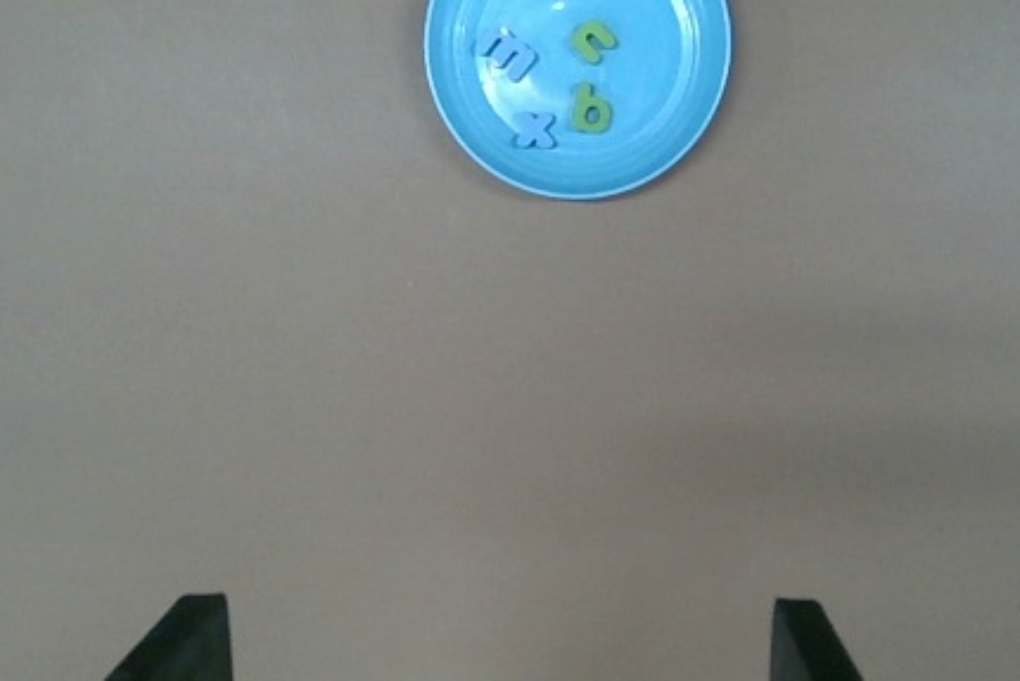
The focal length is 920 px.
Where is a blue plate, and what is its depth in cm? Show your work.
Position in the image: (579, 15)
Edges: (425, 42), (729, 42)
Apparent span = 729 - 425 = 304 px
Physical span ≈ 19.9 cm
Depth = focal length * physical span / apparent span = 920 * 19.9 / 304 = 60.2 cm
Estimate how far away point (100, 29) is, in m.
0.627
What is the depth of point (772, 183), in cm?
63.0
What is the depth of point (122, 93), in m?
0.632
